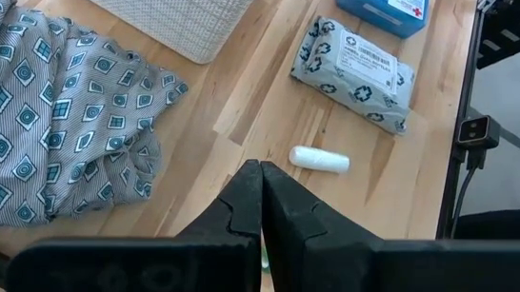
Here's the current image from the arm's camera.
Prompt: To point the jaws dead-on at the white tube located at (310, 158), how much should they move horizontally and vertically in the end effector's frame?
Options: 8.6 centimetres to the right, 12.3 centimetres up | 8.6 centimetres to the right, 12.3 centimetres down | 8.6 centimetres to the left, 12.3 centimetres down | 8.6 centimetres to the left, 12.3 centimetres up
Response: 8.6 centimetres to the right, 12.3 centimetres down

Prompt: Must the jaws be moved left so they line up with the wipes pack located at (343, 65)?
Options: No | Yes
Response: No

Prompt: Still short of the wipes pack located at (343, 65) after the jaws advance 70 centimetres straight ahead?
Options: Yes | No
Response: No

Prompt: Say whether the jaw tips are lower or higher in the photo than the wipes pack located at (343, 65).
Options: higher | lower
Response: lower

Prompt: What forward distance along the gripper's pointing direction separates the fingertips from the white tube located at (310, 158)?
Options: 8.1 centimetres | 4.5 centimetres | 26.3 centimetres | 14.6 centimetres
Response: 26.3 centimetres

